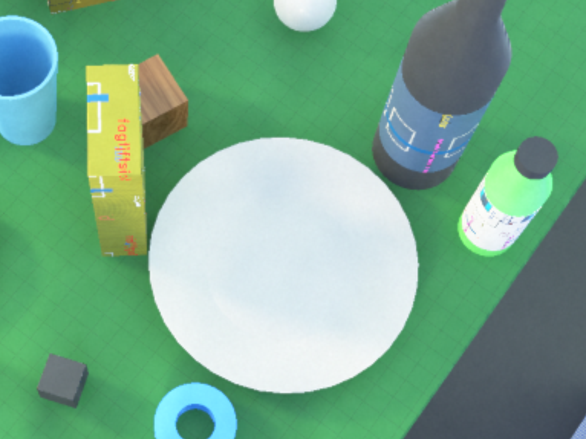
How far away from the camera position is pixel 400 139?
1.003m

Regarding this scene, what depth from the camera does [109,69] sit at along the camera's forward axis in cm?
89.3

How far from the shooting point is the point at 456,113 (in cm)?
93.1

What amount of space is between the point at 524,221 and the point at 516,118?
15.6 cm

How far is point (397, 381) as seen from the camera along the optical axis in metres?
1.011

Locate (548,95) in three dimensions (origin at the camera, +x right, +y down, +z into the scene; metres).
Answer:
(0.231, -0.112, 1.118)

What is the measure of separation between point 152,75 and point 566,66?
383mm

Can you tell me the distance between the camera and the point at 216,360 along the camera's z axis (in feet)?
3.225

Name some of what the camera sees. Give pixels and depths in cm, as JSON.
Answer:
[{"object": "cup", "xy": [14, 71], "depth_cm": 103.7}, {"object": "cube", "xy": [63, 380], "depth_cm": 95.4}]

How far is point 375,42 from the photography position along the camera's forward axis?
112.2 centimetres

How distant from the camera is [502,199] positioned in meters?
0.953

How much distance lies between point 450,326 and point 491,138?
7.12 inches

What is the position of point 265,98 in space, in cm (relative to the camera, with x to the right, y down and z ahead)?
(-2.5, -10.8, 109.2)

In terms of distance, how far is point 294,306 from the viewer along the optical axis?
1021mm
